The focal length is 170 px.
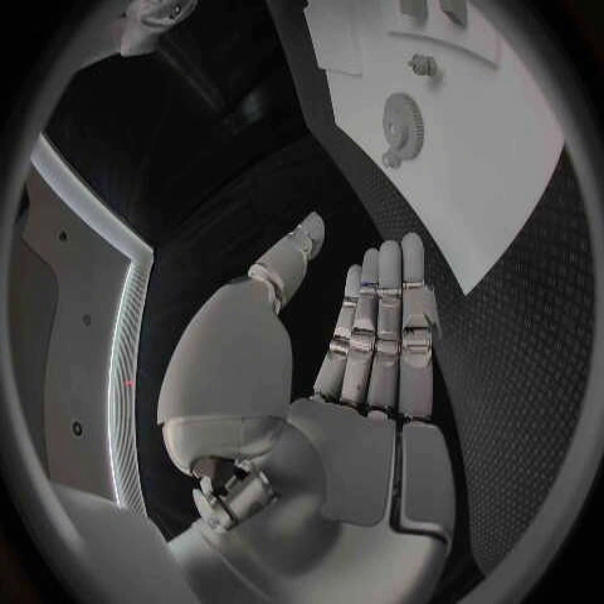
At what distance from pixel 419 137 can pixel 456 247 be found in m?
0.097

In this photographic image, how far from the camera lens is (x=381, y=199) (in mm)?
282

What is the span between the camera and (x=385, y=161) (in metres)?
0.176

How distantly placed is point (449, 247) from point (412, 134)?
0.104 m

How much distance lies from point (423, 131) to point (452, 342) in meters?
0.219

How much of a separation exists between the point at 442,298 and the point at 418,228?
86 mm

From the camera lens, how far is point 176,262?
127.7cm

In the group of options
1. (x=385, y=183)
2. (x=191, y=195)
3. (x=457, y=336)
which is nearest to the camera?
(x=457, y=336)

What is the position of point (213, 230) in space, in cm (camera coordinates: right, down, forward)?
(-77.5, -48.0, 129.1)

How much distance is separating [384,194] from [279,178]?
1331 millimetres

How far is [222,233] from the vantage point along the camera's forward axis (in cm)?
126.1

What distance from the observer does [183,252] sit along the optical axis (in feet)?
4.248

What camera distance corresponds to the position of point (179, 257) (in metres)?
1.285

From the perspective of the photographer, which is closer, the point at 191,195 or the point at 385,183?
the point at 385,183

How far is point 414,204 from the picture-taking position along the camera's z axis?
0.188 meters

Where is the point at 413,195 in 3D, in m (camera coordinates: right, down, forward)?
(0.140, -0.111, 0.182)

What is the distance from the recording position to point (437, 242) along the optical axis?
169 mm

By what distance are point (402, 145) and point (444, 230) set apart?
3.45 inches

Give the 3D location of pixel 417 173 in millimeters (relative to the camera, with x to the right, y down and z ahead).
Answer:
(130, -120, 154)

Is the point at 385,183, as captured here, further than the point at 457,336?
Yes

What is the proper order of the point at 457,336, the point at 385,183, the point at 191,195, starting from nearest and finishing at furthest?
1. the point at 457,336
2. the point at 385,183
3. the point at 191,195

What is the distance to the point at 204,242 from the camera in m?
1.275
